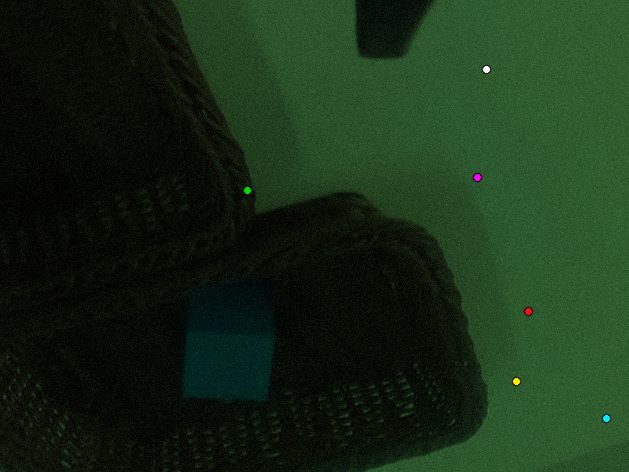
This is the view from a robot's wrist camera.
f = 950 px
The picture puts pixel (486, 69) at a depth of 502mm.
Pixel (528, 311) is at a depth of 621mm.
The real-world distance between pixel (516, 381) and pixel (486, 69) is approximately 255mm.
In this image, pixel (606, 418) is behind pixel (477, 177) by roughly 151mm.
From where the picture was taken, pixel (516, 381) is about 665mm away.
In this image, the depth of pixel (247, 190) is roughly 470mm.
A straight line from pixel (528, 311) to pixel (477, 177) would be 120mm long.
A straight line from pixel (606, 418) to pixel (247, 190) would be 372mm long.
